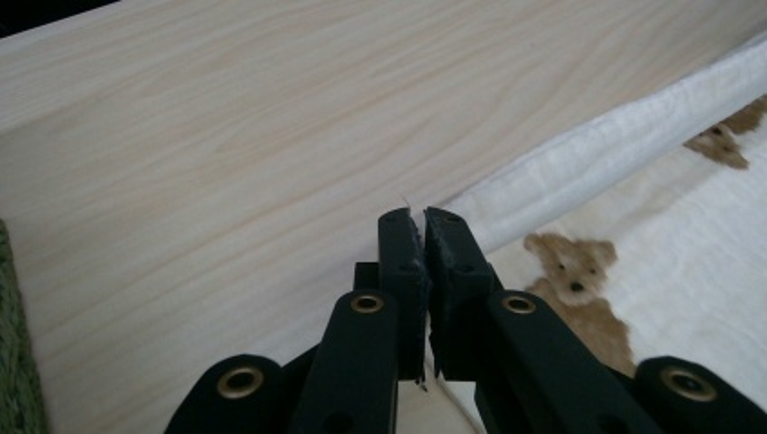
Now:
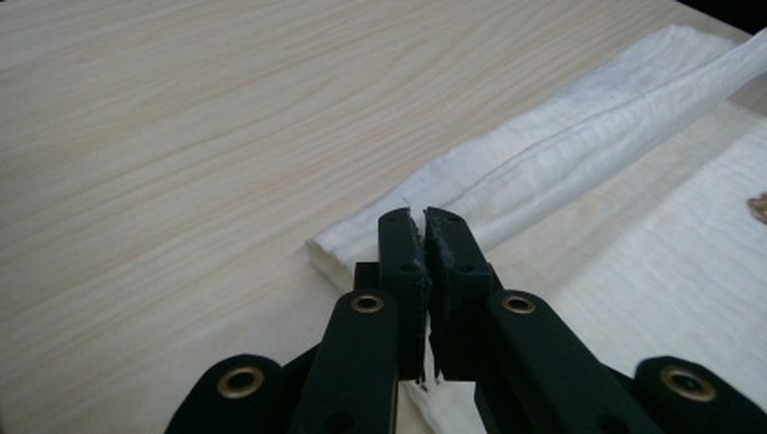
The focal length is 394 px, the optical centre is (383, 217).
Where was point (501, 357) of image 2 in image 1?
on the gripper
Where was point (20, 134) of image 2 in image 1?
[89, 190]
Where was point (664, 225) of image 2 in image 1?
out of view
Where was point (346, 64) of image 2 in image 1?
[447, 93]
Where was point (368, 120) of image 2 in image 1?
[483, 171]
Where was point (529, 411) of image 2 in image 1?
on the gripper
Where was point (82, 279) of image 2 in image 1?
[170, 389]
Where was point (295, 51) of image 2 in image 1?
[385, 76]
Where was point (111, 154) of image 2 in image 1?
[188, 217]
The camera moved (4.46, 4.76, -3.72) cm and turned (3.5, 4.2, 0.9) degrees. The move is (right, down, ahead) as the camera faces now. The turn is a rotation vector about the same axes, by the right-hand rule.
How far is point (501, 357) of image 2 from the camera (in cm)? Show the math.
Match in image 1: it moves with the camera, so can't triangulate
Estimated depth: about 6.5 cm
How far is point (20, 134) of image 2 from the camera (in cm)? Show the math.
Match in image 1: (89, 190)
Lens distortion: small
With the camera's turn undone = (89, 190) rotated by (-3.5, -4.2, -0.9) degrees = (42, 218)
Disparity in y = 218 - 134 = 84 px
Pixels from centre = 218 - 217 = 1 px
Depth = (focal length * move down - pixels from centre * move ahead) / disparity = (394 * 4.76 - 1 * (-3.72)) / 84 = (1875.44 - (-3.72)) / 84 = 1879.16 / 84 = 22.4 cm
